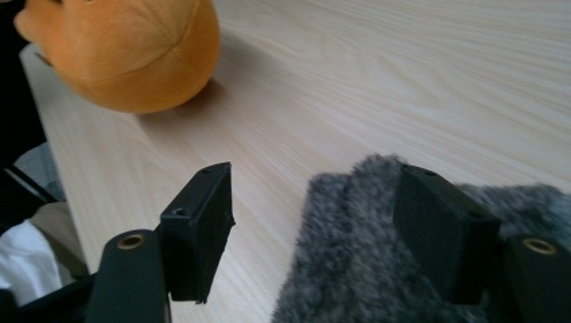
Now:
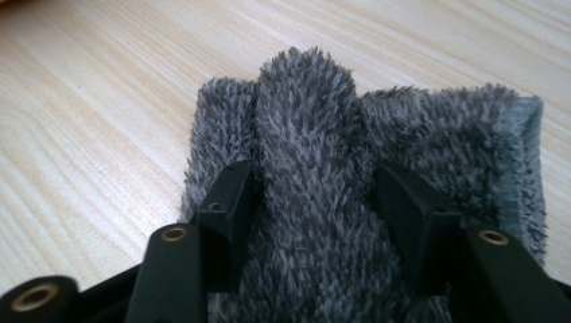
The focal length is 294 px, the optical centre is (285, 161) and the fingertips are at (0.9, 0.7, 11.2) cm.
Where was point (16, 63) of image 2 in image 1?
[189, 159]
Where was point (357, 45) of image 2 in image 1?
[424, 148]
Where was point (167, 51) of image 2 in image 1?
[280, 151]
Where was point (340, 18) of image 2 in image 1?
[410, 127]
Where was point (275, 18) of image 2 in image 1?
[360, 127]
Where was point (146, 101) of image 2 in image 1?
[265, 186]
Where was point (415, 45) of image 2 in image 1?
[475, 148]
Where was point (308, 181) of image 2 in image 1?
[384, 254]
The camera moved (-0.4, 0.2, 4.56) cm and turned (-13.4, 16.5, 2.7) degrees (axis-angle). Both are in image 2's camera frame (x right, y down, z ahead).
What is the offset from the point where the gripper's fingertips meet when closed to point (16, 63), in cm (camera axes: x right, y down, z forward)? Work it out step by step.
Same point in image 1: (189, 159)
Lens distortion: small
With the camera's turn undone = (189, 159) rotated by (13.4, -16.5, -2.7) degrees = (75, 90)
Disparity in x = 75 - 16 = 59 px
Pixels from centre = 75 - 285 = -210 px
Depth = (focal length * move right - pixels from centre * move ahead) / disparity = (294 * (-0.4) - (-210) * 4.56) / 59 = (-117.6 - (-957.6)) / 59 = 840 / 59 = 14.2 cm
Right of the camera = (x - centre x) * depth / focal length = (16 - 285) * 14.2 / 294 = -13.0 cm
Down from the camera = (y - centre y) * depth / focal length = (63 - 161) * 14.2 / 294 = -4.7 cm
From the fingertips = (right, down, depth) - fingertips = (-13.0, -4.7, 14.2) - (0.9, 0.7, 11.2) = (-13.9, -5.4, 3.0) cm
If I closed now, would that point be between the fingertips? no
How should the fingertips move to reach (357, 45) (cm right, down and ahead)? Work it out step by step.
Same point in image 1: (424, 148)
Lens distortion: small
With the camera's turn undone = (424, 148) rotated by (13.4, -16.5, -2.7) degrees = (331, 77)
Disparity in y = 77 - 45 = 32 px
Pixels from centre = 77 - 161 = -84 px
Depth = (focal length * move down - pixels from centre * move ahead) / disparity = (294 * 0.2 - (-84) * 4.56) / 32 = (58.8 - (-383.04)) / 32 = 441.84 / 32 = 13.8 cm
Right of the camera = (x - centre x) * depth / focal length = (357 - 285) * 13.8 / 294 = 3.4 cm
Down from the camera = (y - centre y) * depth / focal length = (45 - 161) * 13.8 / 294 = -5.4 cm
From the fingertips = (right, down, depth) - fingertips = (3.4, -5.4, 13.8) - (0.9, 0.7, 11.2) = (2.5, -6.1, 2.6) cm
If I closed now, would that point be between the fingertips? no
